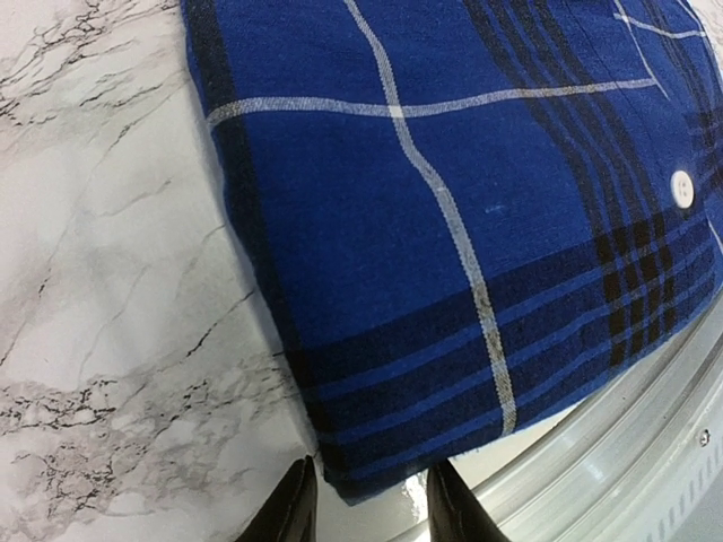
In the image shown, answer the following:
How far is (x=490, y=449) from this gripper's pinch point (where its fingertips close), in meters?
0.042

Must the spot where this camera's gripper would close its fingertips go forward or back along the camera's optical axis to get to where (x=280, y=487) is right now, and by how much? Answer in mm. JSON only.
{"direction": "back", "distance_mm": 17}

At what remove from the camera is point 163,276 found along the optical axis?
9.4 centimetres

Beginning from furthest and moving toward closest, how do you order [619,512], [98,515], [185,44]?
[619,512]
[185,44]
[98,515]

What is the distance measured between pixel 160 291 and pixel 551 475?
144 mm

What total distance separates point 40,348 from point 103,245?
0.037 meters

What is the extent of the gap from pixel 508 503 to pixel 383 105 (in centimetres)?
13.1

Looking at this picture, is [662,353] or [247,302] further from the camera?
[662,353]

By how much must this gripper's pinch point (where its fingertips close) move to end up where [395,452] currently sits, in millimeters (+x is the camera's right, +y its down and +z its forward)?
(6, -11, -8)

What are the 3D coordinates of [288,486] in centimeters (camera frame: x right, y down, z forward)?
(-1.8, 4.7, 7.6)

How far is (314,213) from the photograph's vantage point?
7.8 centimetres

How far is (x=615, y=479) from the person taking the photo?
124 mm

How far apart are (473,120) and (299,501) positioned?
0.100 metres

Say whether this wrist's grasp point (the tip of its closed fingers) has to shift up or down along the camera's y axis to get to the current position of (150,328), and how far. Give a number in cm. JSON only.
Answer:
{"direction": "up", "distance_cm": 4.0}

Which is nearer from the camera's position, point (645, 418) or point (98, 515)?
point (98, 515)

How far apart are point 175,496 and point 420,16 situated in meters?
0.158

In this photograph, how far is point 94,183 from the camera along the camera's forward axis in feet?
0.298

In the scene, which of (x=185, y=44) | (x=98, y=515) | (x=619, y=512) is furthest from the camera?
(x=619, y=512)

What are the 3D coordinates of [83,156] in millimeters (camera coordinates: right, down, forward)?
(-88, -38, 90)

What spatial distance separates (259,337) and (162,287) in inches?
1.20

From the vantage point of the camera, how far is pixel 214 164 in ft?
0.330

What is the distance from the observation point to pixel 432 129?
8.8 centimetres

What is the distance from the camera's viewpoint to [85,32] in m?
0.093

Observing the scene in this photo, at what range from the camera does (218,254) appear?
0.098 meters

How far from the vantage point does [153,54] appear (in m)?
0.099

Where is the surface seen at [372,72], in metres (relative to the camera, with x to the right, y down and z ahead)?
(0.001, -0.053, 0.088)
